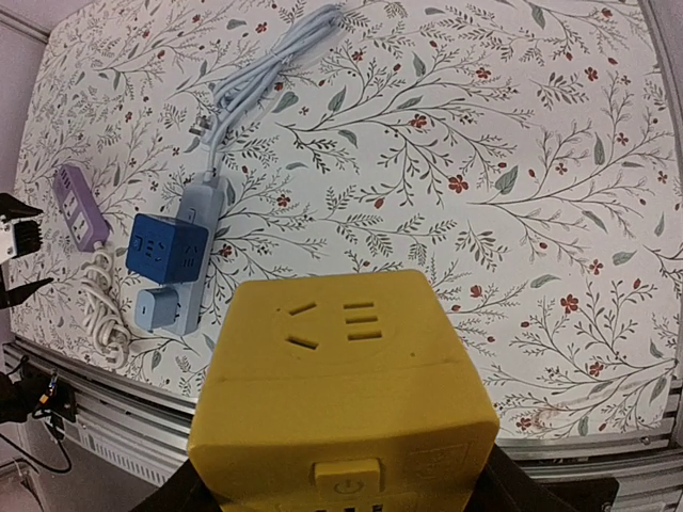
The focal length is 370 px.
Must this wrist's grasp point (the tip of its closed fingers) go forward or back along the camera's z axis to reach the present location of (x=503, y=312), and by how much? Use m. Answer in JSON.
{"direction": "forward", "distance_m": 0.230}

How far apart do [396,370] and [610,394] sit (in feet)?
1.205

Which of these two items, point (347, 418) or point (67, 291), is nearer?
point (347, 418)

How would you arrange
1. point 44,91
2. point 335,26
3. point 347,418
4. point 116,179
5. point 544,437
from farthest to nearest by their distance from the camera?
point 44,91
point 116,179
point 335,26
point 544,437
point 347,418

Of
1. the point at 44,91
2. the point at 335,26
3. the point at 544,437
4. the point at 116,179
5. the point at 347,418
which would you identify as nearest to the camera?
the point at 347,418

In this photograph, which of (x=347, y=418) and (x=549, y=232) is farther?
(x=549, y=232)

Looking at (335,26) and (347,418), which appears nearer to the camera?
(347,418)

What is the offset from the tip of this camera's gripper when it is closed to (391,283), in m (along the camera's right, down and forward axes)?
(0.012, -0.045, 0.006)

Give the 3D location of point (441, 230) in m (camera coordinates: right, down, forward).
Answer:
(0.094, -0.022, 0.340)

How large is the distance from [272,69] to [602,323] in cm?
43.7

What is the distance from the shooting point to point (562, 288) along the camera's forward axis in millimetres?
308

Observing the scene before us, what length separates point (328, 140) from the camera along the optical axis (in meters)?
0.371

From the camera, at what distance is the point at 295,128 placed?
38.0 centimetres

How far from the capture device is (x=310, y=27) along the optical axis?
33.2 centimetres

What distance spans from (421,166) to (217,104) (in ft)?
0.782

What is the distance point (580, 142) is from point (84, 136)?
69.6cm

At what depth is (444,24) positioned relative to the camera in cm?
34.1

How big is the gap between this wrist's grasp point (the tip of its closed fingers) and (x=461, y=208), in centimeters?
28.4

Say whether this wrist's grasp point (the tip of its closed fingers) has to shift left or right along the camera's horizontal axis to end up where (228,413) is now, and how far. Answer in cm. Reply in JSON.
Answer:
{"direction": "left", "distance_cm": 2.3}

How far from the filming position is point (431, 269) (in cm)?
34.1

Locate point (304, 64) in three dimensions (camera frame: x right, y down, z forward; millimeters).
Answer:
(-44, -218, 380)

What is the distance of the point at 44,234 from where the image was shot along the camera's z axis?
1.642 ft

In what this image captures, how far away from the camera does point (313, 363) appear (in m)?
0.073

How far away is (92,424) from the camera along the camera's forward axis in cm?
46.0

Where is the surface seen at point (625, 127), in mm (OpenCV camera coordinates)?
(301, -135, 290)

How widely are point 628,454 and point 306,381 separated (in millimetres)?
453

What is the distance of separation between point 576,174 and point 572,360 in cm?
18.5
